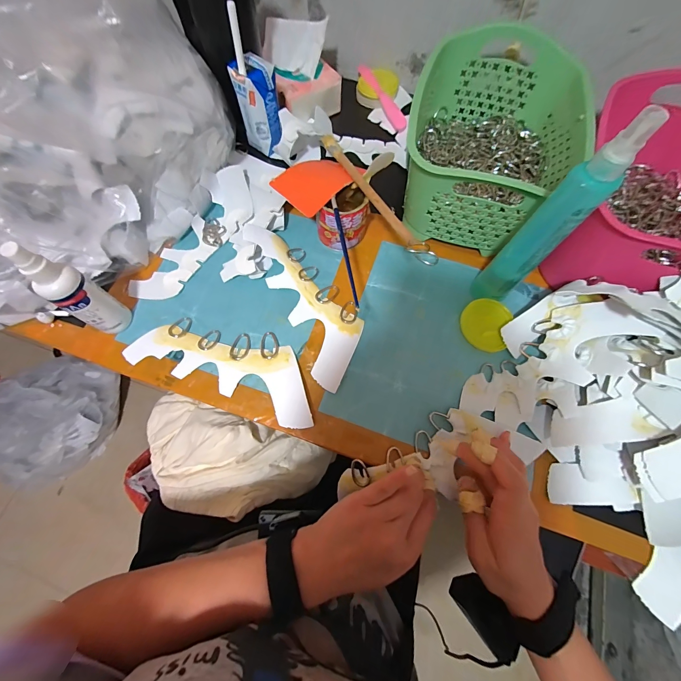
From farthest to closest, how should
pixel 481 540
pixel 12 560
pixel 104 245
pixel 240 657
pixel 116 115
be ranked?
1. pixel 12 560
2. pixel 104 245
3. pixel 116 115
4. pixel 481 540
5. pixel 240 657

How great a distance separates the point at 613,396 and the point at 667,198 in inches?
12.42

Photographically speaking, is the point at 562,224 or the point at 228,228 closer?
the point at 562,224

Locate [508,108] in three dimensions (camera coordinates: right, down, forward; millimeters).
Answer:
(246, -339, 442)

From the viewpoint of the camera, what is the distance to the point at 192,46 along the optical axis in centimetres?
38.9

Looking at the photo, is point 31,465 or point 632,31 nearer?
point 632,31

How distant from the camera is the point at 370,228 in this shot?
0.42m

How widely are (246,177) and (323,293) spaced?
215 millimetres

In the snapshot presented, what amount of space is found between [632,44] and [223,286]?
62.0 centimetres

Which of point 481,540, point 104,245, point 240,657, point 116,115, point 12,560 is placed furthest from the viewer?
point 12,560

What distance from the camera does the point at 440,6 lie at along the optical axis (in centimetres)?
43.5

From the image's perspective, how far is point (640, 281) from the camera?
30.9 centimetres

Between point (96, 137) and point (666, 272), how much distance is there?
1.969 feet

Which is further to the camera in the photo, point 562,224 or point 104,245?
point 104,245

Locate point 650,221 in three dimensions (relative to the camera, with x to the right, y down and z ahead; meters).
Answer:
(0.417, -0.160, 0.406)

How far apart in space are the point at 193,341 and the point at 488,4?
1.944 feet

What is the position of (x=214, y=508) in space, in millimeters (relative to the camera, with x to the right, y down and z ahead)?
(-175, 233, 418)

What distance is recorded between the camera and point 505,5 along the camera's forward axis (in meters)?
0.40

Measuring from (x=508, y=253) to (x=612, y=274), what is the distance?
0.375 ft

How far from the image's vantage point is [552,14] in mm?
394

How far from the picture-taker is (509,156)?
1.343ft

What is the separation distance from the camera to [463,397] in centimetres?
33.9

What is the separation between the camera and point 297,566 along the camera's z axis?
255mm
